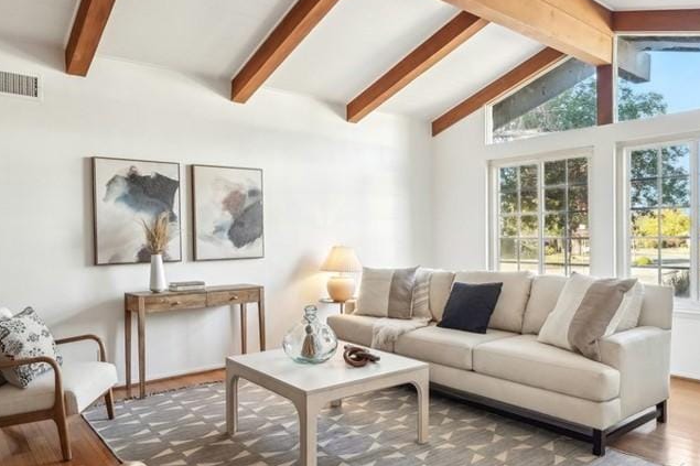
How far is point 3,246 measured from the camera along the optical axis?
3.67 metres

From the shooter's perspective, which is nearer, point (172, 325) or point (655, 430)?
point (655, 430)

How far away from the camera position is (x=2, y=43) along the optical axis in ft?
12.2

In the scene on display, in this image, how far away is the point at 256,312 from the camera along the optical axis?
16.2ft

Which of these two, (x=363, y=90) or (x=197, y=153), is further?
(x=363, y=90)

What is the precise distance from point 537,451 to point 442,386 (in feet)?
2.77

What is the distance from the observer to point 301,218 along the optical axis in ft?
17.4

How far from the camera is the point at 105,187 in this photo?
408cm

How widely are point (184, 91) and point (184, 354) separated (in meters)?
2.24

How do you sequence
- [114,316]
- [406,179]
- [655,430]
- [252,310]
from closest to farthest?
[655,430] < [114,316] < [252,310] < [406,179]

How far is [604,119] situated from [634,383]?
2.76 meters

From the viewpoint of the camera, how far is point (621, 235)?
4901 mm

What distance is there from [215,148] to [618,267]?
375cm

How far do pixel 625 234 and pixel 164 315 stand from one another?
4087 millimetres

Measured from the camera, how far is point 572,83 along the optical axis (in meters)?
5.29

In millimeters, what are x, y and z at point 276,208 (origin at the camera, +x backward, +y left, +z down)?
(-5100, 717, -228)

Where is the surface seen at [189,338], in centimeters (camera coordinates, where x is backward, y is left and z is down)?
(-454, 140, 91)

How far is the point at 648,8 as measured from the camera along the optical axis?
4.58 metres

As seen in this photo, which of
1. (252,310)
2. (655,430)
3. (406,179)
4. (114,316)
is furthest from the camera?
(406,179)

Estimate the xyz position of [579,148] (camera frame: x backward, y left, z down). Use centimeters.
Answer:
(-515, -214, -79)

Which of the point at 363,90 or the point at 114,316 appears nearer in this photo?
the point at 114,316

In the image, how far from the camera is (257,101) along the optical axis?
16.4 ft

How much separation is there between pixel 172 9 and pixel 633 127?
3898 millimetres
